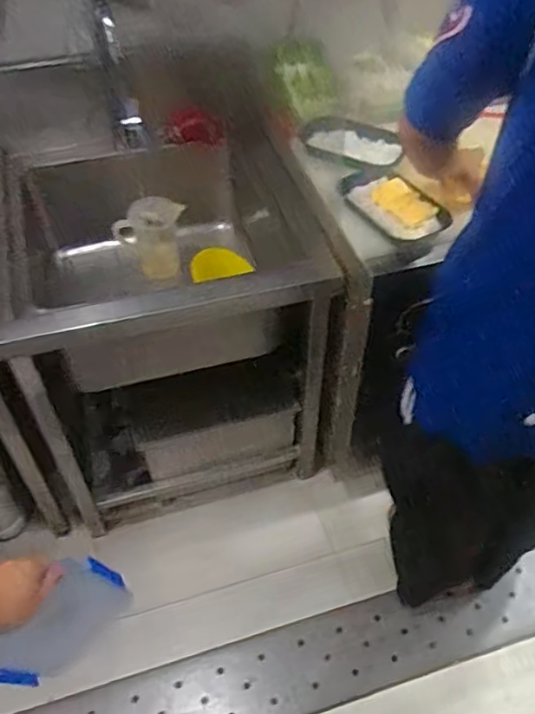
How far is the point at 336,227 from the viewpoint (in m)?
1.132

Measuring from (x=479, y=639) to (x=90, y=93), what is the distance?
4.968 ft

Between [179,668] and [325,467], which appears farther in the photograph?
[325,467]

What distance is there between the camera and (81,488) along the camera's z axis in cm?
149.0

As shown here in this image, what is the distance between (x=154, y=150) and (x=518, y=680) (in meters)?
1.469

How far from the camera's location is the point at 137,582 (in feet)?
4.794

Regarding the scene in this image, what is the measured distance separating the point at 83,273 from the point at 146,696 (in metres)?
1.012

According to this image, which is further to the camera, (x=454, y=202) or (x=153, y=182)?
(x=153, y=182)

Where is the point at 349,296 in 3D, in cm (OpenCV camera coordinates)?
(15.4, -11.1, 113.2)

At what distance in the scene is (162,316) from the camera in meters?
1.068

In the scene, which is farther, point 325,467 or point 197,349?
point 325,467

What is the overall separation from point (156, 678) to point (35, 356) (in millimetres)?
788

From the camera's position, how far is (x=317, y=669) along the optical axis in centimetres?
134.9

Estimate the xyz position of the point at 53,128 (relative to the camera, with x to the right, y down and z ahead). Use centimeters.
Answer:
(-48.3, -51.3, 139.6)

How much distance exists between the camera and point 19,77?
125.0 cm

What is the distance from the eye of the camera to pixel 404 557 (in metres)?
1.415

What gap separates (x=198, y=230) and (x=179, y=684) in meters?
1.109

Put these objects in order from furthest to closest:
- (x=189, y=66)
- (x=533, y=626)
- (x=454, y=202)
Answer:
(x=533, y=626) → (x=189, y=66) → (x=454, y=202)

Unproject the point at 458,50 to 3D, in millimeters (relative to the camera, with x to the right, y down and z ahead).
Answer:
(216, -346, 703)

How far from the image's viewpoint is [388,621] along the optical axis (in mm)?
1395

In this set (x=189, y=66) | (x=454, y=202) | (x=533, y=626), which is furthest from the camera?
(x=533, y=626)

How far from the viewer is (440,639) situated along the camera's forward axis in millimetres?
1378

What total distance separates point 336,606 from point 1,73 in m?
1.372
